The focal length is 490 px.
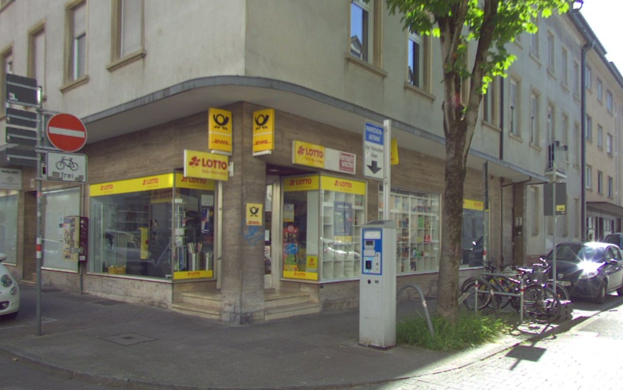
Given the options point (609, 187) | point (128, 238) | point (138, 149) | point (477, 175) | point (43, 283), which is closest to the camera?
point (138, 149)

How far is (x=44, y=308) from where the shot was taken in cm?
917

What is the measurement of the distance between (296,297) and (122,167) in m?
4.69

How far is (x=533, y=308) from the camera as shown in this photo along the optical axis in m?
8.98

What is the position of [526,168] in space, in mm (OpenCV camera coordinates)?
(6788, -808, 15788)

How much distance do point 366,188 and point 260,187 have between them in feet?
10.3

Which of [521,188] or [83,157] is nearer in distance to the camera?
[83,157]

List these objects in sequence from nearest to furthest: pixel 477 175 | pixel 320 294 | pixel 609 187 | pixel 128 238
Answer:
pixel 320 294
pixel 128 238
pixel 477 175
pixel 609 187

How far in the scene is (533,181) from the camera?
747 inches

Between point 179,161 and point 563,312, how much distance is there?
7338 mm

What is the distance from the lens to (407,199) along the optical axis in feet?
40.1

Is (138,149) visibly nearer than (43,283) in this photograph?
Yes

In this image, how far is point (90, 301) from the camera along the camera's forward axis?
10.1m

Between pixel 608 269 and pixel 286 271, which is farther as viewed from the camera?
pixel 608 269

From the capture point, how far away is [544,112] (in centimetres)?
2123

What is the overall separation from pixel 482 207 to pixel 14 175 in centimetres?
1416

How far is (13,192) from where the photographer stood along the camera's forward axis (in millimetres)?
14795

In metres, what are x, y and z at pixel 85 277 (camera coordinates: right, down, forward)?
(-5.33, 1.89, 11.40)

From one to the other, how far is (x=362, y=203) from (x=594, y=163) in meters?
23.9

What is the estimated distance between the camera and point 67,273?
12053 millimetres

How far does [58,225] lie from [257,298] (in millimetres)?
7353

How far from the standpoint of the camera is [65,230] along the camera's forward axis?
452 inches

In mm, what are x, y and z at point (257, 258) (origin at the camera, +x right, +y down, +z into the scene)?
(-902, 1037, 8138)
